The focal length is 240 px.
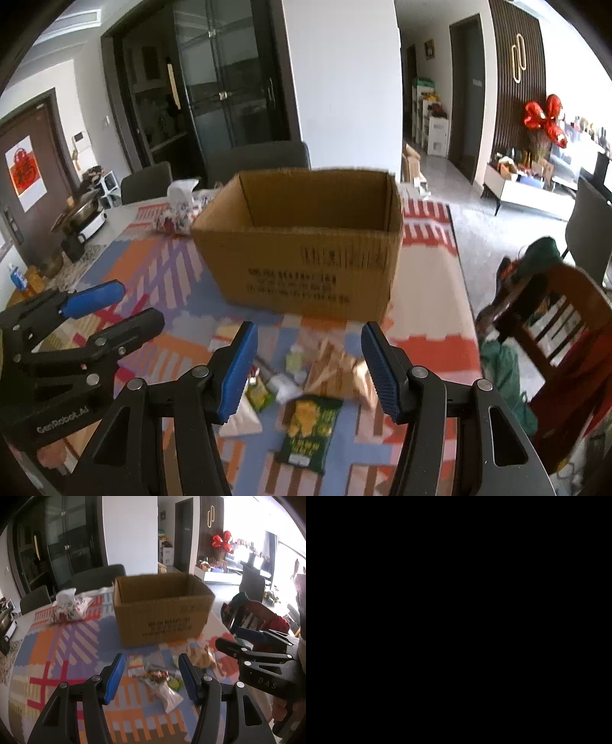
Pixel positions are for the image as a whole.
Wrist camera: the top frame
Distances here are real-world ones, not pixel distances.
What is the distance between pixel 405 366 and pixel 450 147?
3.58 meters

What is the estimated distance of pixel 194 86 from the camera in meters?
1.13

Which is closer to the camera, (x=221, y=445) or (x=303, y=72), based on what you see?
(x=221, y=445)

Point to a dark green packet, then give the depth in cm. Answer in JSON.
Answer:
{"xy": [310, 430], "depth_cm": 19.6}

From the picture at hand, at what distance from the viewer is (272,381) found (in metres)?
0.24

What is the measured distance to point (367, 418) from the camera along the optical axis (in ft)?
0.68

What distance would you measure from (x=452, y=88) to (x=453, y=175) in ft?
4.17

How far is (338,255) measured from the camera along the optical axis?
21.9 centimetres

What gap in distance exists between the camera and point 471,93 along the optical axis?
1.78 m

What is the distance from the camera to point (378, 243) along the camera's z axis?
0.648 feet

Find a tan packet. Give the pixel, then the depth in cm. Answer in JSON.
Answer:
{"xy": [336, 369], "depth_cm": 22.4}

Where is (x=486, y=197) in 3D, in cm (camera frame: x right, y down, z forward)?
(183.5, -67.0, 187.0)

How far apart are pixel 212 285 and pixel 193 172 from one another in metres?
2.54

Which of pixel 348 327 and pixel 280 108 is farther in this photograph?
pixel 280 108

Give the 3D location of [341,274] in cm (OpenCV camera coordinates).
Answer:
(3.2, 1.2, 23.6)

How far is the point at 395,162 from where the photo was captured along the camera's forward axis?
1.26 meters

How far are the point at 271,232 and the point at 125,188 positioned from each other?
112.8 cm

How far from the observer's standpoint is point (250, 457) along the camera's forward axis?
183 millimetres
